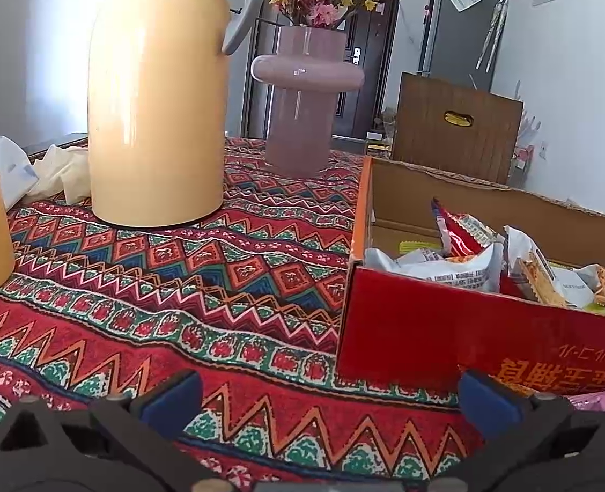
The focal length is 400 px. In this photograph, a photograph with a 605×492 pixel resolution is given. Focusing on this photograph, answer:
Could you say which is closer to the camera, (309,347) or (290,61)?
(309,347)

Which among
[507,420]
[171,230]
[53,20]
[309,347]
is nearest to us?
[507,420]

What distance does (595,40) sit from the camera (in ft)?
3.990

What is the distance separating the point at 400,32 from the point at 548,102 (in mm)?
2987

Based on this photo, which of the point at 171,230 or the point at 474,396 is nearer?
the point at 474,396

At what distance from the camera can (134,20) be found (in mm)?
272

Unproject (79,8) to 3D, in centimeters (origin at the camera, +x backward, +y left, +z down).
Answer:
(-238.7, 177.6, -188.9)

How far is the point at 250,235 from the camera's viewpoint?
14.00 inches

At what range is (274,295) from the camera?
271mm

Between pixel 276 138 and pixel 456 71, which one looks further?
pixel 456 71

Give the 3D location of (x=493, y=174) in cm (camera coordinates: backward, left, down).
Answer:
(-115.0, -59.7, -23.4)

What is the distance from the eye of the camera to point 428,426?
0.181 metres

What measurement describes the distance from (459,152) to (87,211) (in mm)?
1088

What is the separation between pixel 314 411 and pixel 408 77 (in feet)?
3.869

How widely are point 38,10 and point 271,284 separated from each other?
3.734 meters

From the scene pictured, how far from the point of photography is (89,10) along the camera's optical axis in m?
2.385

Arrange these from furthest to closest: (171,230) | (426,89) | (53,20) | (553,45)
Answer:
(53,20)
(553,45)
(426,89)
(171,230)

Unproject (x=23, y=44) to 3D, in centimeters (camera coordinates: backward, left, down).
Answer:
(-256.2, 247.6, -181.2)

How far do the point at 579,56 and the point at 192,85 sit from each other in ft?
6.111

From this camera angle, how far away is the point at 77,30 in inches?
97.13

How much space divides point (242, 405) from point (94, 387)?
79 millimetres

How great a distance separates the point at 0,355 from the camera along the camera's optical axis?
182 mm

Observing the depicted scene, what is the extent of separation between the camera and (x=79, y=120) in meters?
2.781
